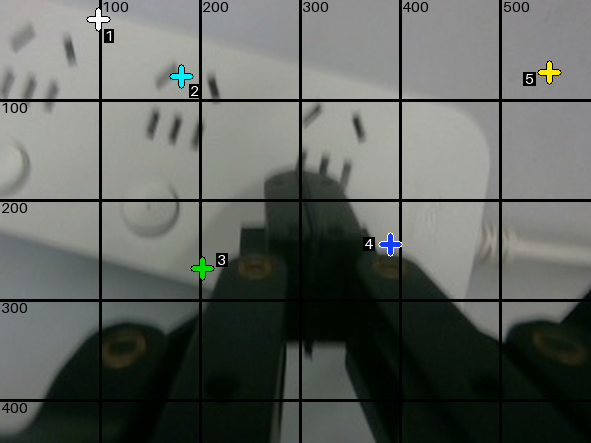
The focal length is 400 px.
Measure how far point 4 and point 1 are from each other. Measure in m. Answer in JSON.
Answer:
{"estimate_m": 0.107}
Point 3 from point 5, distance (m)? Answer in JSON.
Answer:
{"estimate_m": 0.150}
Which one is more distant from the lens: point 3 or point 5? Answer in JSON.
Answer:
{"estimate": "point 5"}
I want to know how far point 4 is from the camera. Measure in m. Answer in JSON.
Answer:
{"estimate_m": 0.112}
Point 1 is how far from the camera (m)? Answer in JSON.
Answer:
{"estimate_m": 0.114}
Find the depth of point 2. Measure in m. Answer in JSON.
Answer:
{"estimate_m": 0.114}
